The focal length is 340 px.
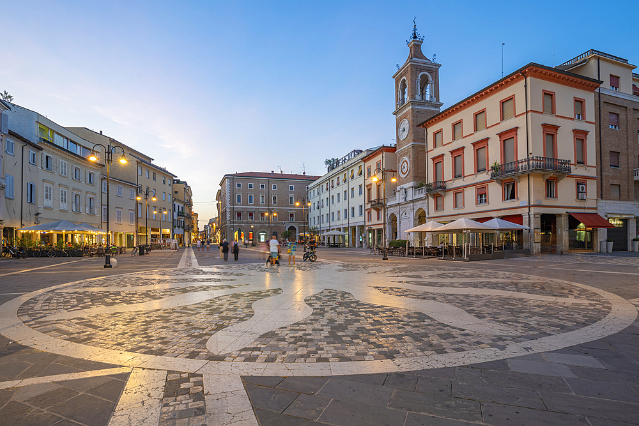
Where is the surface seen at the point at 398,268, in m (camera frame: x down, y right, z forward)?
(2.64, 3.75, 16.17)

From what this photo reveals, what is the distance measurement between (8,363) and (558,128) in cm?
3078

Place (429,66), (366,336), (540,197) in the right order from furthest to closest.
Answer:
(429,66) → (540,197) → (366,336)

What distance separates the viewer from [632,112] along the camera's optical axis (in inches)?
1129

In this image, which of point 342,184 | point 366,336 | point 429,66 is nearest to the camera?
point 366,336

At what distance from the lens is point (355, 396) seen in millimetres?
3205

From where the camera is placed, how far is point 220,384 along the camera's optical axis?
11.4 feet

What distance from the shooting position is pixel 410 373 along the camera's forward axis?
147 inches

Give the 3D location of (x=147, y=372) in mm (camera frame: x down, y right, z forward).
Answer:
(1797, -1930, 3826)

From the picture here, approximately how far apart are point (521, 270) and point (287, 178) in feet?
218

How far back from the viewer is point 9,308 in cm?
725

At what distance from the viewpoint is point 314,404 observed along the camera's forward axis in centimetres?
307

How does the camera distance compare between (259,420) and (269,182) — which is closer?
(259,420)

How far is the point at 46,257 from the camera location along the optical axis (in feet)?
87.1

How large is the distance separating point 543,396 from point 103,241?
46.3m

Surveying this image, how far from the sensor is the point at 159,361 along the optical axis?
4156 millimetres

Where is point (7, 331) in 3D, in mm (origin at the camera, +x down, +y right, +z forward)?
(1934, -5080, 5535)

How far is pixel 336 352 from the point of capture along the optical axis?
4402mm

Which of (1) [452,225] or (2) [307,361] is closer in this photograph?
(2) [307,361]

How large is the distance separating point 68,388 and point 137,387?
0.67 metres

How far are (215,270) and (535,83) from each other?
2498 centimetres

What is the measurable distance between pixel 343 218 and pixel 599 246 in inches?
1389

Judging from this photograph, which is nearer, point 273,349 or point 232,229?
point 273,349
